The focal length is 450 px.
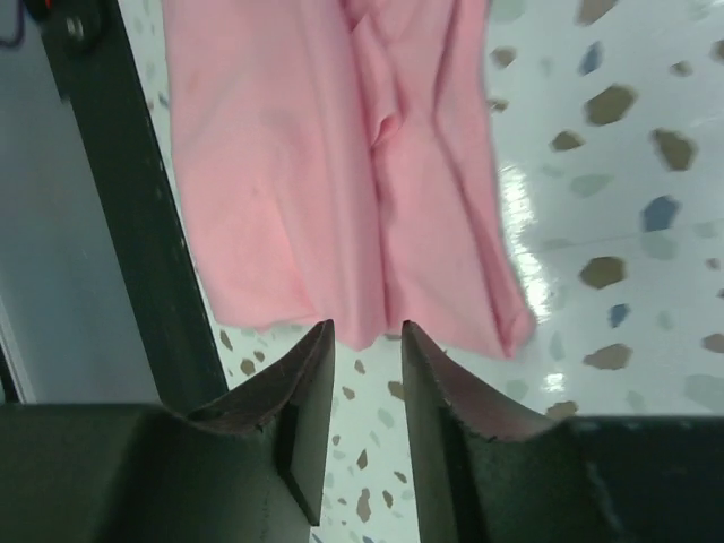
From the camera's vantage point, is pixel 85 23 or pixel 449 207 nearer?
pixel 449 207

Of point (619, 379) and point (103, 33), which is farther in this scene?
point (103, 33)

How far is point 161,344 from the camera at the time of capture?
0.425m

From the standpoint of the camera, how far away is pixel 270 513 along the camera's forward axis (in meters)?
0.064

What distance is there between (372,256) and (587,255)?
0.105 m

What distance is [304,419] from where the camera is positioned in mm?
81

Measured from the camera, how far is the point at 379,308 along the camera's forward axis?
250 millimetres

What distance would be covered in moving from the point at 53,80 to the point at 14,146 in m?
0.143

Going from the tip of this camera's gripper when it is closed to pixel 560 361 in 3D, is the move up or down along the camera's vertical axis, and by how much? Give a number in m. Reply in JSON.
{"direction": "down", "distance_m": 0.023}

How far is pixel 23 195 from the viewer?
53.0 cm

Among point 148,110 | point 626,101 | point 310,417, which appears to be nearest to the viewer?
point 310,417

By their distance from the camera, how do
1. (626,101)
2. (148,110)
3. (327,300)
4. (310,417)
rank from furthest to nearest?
(148,110) > (327,300) > (626,101) > (310,417)

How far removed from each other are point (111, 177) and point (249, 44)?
0.777 feet

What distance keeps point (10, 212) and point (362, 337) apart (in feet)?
1.868

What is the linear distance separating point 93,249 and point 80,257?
0.033 meters

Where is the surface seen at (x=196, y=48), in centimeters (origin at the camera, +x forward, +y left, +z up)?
(26.8, 10.6, 14.0)

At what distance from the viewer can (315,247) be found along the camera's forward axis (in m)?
0.255

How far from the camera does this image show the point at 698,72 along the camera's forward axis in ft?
0.539

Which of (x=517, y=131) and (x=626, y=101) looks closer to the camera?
(x=626, y=101)

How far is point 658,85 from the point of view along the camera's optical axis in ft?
0.564

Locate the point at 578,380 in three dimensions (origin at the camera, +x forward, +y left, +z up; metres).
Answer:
(0.215, -0.101, -0.050)

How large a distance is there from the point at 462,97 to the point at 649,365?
15.1cm

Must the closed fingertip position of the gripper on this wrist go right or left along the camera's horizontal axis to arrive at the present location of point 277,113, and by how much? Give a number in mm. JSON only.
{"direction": "left", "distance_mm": 51}

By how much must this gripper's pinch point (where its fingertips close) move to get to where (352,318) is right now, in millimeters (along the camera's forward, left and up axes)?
(95, 9, -4)

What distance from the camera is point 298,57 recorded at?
0.238m

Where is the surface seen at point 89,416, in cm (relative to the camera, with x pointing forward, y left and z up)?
(3.4, 2.2, -1.1)

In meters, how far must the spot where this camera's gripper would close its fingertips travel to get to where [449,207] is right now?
0.101
